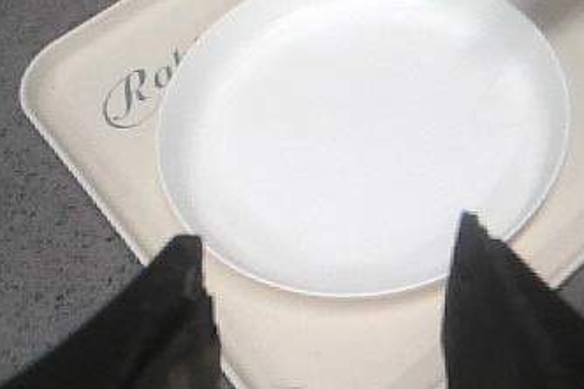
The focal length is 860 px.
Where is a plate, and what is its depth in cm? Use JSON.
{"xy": [368, 102], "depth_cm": 40.5}
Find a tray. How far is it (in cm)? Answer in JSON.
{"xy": [338, 374], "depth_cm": 32.9}
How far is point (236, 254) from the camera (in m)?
0.36
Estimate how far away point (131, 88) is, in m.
0.43
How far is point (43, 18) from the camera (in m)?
0.48
